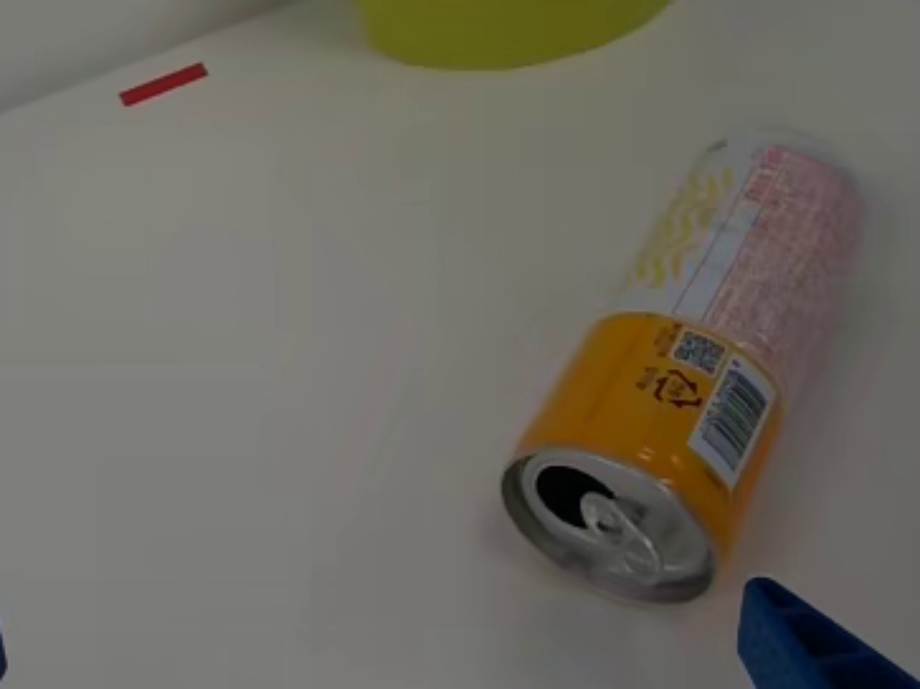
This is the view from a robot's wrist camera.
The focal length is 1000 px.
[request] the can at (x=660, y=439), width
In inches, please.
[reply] about 1.8 in
